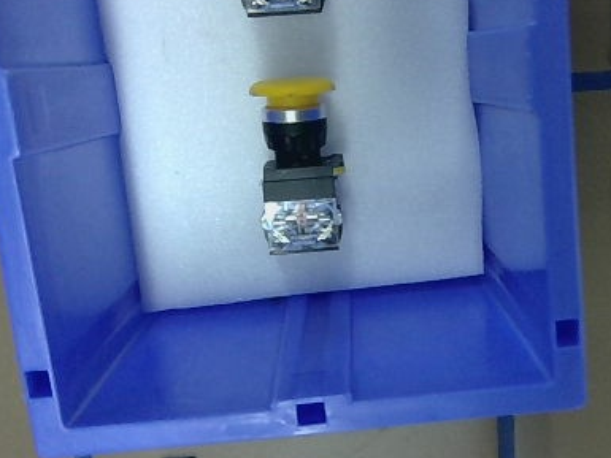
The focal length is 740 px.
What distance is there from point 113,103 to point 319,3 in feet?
0.354

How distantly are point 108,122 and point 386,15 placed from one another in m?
0.138

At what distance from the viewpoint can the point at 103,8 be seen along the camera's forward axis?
34.7 cm

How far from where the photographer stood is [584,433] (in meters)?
0.417

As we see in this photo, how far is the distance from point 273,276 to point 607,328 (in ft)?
0.625

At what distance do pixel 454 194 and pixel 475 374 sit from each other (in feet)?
0.358

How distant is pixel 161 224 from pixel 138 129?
1.86 inches

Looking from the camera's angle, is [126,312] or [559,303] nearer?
[559,303]

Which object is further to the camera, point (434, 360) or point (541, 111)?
point (434, 360)

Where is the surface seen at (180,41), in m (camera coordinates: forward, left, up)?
(0.349, 0.058, 0.088)

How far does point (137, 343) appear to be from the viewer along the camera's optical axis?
13.63 inches

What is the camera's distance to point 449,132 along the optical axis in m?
0.352

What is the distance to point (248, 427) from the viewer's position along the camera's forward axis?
0.274 metres

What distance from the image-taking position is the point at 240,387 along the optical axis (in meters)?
0.294

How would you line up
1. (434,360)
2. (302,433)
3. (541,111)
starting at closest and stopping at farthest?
1. (541,111)
2. (302,433)
3. (434,360)

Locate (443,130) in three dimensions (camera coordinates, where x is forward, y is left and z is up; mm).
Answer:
(352, -67, 48)

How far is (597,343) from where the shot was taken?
15.94 inches

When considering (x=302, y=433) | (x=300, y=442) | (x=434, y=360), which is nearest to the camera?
(x=302, y=433)

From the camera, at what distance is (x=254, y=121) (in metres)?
0.357

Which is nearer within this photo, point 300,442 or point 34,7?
point 34,7

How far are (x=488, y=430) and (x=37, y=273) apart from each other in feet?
0.881

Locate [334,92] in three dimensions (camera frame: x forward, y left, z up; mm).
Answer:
(352, -14, 66)

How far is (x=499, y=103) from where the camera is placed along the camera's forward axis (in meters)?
0.290
